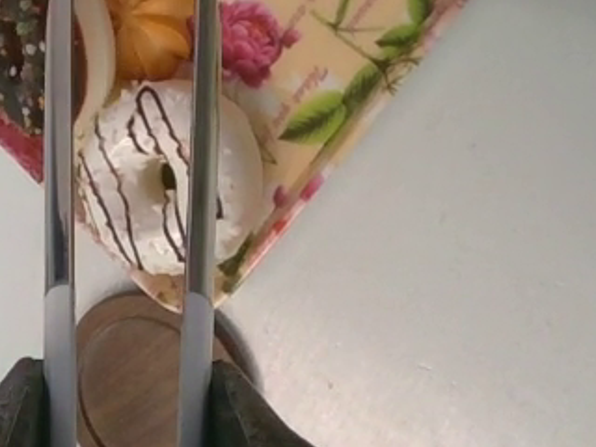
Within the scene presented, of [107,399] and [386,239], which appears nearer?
[386,239]

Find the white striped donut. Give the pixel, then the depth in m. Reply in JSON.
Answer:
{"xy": [155, 179], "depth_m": 0.282}

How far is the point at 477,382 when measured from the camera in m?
0.273

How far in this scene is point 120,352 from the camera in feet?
1.047

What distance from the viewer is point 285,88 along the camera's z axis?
0.284m

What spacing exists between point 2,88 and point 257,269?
4.55 inches

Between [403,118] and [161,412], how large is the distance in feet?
0.476

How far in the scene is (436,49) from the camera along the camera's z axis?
0.877 ft

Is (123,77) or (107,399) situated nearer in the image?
(123,77)

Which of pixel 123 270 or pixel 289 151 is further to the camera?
pixel 123 270

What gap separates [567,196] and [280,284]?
3.83 inches

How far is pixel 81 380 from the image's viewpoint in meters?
0.326

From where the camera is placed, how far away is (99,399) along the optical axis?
32.5 centimetres

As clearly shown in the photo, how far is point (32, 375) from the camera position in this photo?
0.125 metres

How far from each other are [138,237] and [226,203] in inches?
1.36

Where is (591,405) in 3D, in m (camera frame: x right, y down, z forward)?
(0.087, 0.056, 0.261)

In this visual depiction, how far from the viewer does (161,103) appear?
0.269 meters

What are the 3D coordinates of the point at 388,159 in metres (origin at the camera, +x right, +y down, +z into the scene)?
(0.028, -0.021, 0.276)
